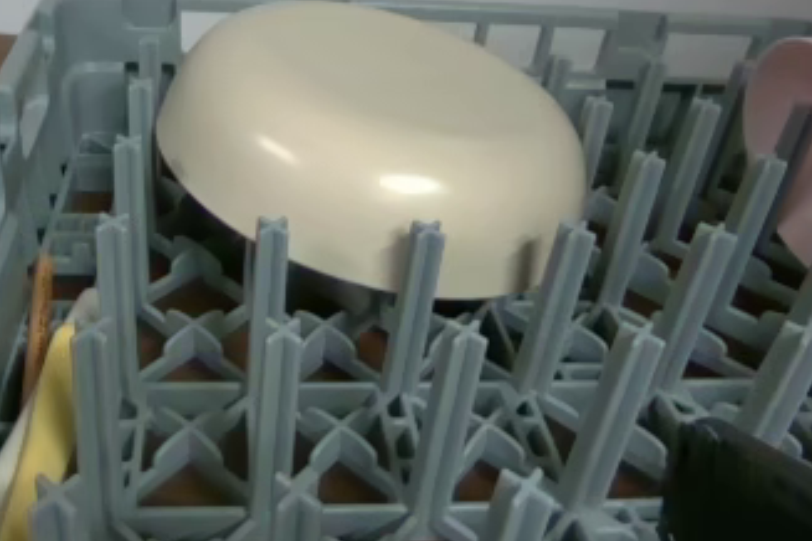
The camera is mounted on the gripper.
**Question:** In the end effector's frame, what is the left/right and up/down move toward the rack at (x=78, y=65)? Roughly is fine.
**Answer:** In gripper coordinates, pointing the fingers straight at the rack at (x=78, y=65) calls for a shift of 12 cm left and 7 cm down.

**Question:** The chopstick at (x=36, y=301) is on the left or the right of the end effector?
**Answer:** Left, that's it.

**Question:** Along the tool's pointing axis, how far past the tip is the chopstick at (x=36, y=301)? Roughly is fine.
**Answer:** 20 cm forward.

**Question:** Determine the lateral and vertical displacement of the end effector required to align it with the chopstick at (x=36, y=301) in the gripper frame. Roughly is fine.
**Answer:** The gripper should go 11 cm left and 12 cm down.

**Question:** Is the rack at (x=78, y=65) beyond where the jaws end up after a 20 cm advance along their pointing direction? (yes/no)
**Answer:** yes

